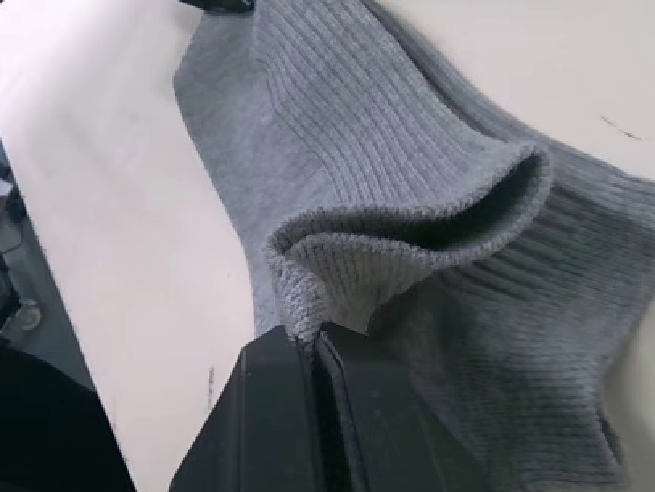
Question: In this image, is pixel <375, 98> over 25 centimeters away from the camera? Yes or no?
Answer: no

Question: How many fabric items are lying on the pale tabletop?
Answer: There is one fabric item on the tabletop.

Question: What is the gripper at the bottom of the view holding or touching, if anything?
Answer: The gripper is holding the edge of a grey ribbed knit fabric item.

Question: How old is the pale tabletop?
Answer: The age of the tabletop cannot be determined from the photo.

